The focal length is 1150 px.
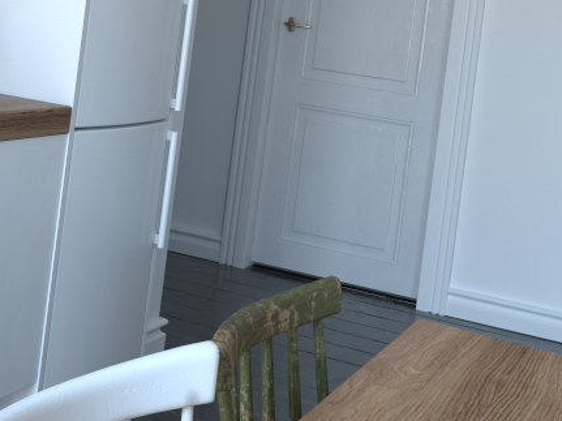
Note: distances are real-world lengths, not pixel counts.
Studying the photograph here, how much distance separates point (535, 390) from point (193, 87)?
3.76 metres

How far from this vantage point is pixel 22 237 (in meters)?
2.92

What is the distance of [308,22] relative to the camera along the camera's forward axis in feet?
17.0

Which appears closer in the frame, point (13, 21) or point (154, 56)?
point (13, 21)

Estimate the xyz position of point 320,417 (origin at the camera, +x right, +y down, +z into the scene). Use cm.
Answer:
(5, 25, 150)

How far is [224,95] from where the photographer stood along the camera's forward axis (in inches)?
209

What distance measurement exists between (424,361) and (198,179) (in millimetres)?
3662

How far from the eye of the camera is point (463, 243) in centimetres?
500

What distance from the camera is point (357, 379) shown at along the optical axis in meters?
1.66

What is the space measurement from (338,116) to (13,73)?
7.66 feet

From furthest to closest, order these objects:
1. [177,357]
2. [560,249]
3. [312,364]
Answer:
[560,249] → [312,364] → [177,357]

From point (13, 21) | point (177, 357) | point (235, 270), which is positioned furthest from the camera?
point (235, 270)

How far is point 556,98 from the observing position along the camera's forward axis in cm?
478

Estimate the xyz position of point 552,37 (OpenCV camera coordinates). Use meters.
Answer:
(1.11, -0.71, 4.75)

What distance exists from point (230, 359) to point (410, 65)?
377cm

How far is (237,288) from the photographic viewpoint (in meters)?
4.98

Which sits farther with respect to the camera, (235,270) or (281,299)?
(235,270)

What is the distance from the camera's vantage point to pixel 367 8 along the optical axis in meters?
5.06

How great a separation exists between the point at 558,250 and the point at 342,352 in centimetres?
112

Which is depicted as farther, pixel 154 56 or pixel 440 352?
pixel 154 56

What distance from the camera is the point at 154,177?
3.53m

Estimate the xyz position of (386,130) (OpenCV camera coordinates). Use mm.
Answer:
(463, -350, 5112)

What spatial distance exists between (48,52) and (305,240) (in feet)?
8.09
